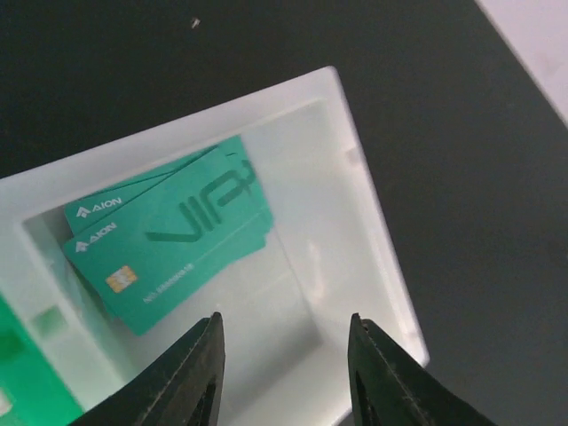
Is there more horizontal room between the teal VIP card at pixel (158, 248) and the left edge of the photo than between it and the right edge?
No
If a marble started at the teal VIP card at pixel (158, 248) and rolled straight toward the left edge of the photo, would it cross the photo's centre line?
No
